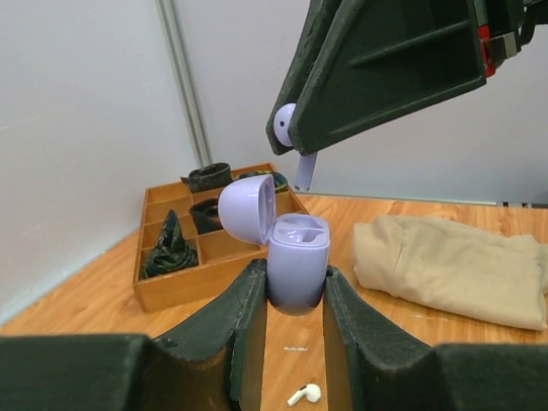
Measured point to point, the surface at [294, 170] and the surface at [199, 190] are 24cm apart.
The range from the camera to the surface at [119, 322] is 52cm.
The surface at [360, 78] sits 14cm from the camera.
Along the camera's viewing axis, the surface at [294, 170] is 89cm out.
